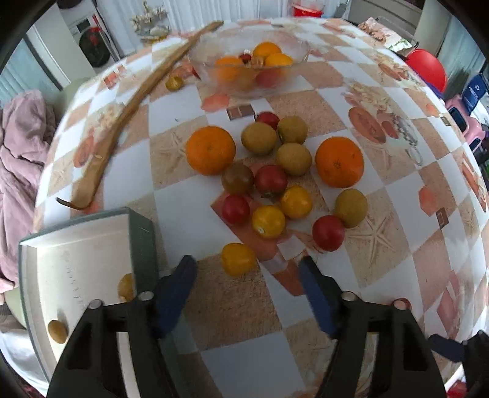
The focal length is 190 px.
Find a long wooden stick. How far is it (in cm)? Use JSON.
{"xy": [84, 195], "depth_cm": 14.7}
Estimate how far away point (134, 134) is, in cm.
17.1
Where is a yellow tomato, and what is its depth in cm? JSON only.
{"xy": [267, 219], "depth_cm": 11.6}
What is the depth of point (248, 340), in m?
0.108
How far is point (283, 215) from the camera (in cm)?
11.9
